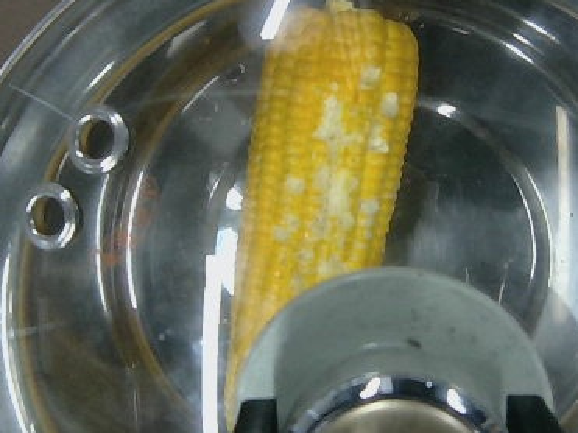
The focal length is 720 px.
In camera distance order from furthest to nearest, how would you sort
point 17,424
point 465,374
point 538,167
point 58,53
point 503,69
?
1. point 538,167
2. point 503,69
3. point 17,424
4. point 58,53
5. point 465,374

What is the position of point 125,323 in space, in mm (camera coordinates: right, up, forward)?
(-55, -36, 251)

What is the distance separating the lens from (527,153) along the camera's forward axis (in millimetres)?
263

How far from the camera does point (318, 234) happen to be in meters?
0.23

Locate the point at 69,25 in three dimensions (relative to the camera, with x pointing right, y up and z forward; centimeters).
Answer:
(-5.4, 4.7, 18.0)

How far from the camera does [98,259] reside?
23.1cm

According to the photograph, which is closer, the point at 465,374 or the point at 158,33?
the point at 465,374

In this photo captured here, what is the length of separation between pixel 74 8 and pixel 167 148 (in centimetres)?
6.8

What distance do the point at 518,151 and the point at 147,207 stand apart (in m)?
0.14

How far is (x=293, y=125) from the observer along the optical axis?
0.720 ft

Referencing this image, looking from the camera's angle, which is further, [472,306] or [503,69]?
[503,69]

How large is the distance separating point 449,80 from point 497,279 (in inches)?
3.19

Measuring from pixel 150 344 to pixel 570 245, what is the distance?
15.7cm

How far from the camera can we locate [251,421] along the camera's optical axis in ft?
0.48

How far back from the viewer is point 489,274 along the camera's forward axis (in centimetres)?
27.8

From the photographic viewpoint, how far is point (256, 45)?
211mm

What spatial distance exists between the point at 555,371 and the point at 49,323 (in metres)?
0.18

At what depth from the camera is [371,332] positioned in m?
0.14

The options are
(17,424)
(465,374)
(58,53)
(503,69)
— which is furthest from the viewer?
(503,69)

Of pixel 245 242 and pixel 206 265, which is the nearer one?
pixel 245 242

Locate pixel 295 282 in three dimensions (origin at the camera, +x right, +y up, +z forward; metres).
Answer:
(0.002, -0.021, 0.228)

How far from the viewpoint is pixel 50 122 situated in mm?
191

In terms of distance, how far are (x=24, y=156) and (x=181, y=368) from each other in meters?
0.11
